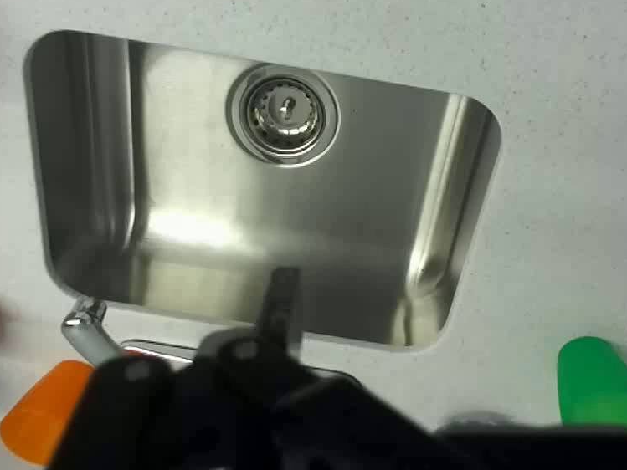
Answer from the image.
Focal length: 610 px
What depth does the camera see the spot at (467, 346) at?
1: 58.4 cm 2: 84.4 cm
1
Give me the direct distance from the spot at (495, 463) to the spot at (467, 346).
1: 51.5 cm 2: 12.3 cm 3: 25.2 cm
1
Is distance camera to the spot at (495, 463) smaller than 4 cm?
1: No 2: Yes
1
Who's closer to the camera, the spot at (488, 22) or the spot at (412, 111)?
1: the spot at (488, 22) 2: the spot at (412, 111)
1
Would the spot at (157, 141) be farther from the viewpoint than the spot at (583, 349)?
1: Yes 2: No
1
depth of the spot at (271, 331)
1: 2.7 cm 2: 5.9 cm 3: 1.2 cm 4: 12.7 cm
4
